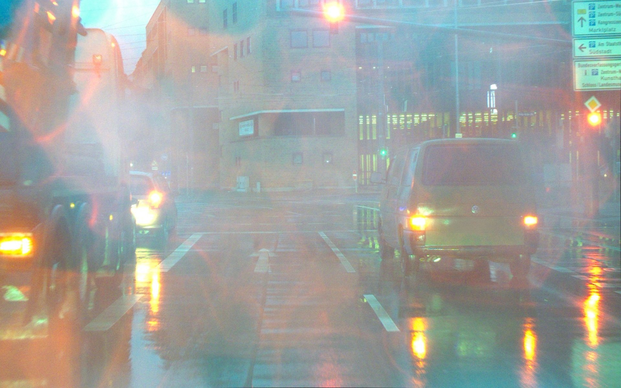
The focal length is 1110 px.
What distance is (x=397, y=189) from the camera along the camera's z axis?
1456cm

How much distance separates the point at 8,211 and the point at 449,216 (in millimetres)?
6958

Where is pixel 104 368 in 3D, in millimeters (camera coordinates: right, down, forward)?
(-1517, 1321, 8245)

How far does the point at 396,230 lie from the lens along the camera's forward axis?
14.5m

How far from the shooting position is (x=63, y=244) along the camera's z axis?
8.27 meters

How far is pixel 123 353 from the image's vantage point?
893 cm

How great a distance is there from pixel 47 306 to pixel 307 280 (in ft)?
22.0

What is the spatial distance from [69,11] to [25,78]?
2.13 feet

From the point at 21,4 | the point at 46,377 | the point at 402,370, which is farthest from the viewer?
the point at 402,370

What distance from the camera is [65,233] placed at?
941cm

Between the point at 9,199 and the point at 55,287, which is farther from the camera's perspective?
the point at 9,199

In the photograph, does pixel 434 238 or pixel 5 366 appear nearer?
pixel 5 366

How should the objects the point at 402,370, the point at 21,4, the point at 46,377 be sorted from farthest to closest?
1. the point at 402,370
2. the point at 21,4
3. the point at 46,377

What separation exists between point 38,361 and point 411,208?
23.6 ft

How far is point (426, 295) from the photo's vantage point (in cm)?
1439

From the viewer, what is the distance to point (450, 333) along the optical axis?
47.2 feet

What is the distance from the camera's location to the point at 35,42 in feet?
29.4

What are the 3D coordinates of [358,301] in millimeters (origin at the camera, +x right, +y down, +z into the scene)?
(652, 1434, 14325)

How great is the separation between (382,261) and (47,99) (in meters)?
6.41

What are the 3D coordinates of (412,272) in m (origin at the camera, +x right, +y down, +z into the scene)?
(1.36, 1.07, 14.48)

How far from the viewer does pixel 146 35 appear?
9.24m

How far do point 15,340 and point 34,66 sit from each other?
7.35ft
